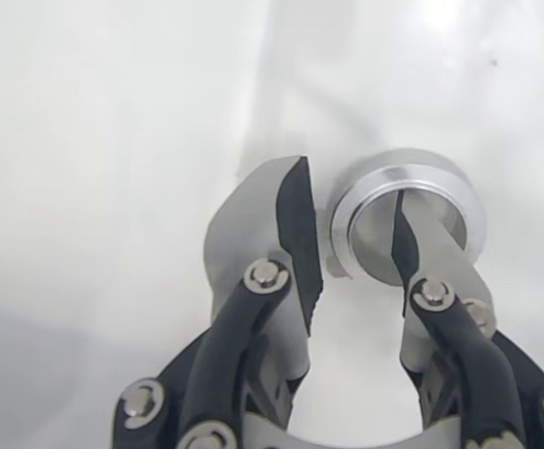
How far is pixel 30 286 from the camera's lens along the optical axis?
0.571 feet

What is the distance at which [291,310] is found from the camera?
3.48 inches

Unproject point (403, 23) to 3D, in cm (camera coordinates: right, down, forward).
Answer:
(3.5, -5.5, 9.7)

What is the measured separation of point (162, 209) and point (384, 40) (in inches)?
3.64

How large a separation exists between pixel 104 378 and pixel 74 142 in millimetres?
116

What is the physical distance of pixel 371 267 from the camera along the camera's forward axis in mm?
129

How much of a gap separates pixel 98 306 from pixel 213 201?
75 millimetres

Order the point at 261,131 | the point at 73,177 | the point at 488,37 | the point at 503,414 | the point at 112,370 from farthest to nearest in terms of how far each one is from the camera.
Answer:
1. the point at 112,370
2. the point at 73,177
3. the point at 261,131
4. the point at 488,37
5. the point at 503,414

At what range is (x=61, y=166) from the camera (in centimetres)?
14.2

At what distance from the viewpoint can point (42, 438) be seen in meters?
0.233

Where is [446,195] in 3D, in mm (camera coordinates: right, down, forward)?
(54, -9, 113)

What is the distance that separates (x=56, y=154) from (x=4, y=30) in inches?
1.58

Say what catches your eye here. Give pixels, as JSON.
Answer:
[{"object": "metal ring", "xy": [413, 163]}]

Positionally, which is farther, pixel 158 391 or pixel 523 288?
pixel 523 288

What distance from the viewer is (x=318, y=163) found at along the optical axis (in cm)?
12.3

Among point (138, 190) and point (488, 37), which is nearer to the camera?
point (488, 37)

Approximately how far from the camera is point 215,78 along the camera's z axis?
0.378 feet

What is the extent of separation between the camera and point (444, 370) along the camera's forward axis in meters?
0.072
